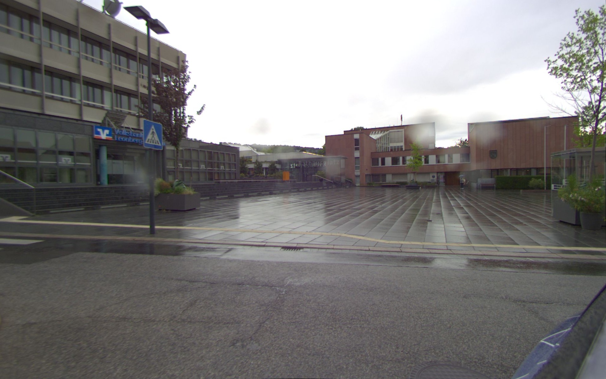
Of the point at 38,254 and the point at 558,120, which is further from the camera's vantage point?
the point at 558,120

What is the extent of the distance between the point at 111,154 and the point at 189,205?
13095 mm

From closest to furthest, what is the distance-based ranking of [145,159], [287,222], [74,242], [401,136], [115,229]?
[74,242]
[115,229]
[287,222]
[145,159]
[401,136]

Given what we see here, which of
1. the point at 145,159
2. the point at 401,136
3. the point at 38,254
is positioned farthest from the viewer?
the point at 401,136

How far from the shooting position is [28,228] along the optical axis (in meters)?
9.48

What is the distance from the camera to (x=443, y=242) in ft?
26.7

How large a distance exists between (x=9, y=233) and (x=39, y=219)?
2493mm

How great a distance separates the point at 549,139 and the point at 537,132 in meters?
1.70

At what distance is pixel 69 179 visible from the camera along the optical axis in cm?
1983

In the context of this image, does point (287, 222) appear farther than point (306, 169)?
No

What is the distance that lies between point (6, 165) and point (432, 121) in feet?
228

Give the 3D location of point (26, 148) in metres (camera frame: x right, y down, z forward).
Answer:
(-15.16, -2.01, 17.46)

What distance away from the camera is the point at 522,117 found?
45.0 metres

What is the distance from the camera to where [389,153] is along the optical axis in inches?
2421

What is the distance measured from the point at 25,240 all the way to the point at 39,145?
523 inches

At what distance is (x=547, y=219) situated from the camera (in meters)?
12.2

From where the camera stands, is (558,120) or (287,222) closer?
(287,222)

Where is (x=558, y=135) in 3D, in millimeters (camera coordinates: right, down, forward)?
(35992, -6748, 43474)

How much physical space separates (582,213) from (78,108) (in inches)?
1190

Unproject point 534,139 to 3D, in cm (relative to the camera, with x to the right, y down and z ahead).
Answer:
(3350, -636, 4459)

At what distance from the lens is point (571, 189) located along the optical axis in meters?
11.8

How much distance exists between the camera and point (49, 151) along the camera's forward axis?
21435 mm

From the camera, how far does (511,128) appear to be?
45.7 metres
